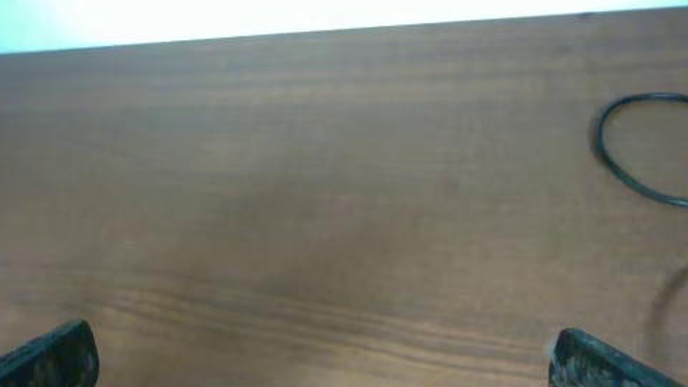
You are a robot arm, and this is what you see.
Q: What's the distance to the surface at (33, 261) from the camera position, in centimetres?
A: 45.7
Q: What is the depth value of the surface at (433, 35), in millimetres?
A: 568
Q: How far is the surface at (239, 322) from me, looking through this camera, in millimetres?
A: 372
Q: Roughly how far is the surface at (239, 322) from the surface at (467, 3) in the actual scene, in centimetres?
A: 44.4
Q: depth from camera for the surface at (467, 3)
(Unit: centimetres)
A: 55.7
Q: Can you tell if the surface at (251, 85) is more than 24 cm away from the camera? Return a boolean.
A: True
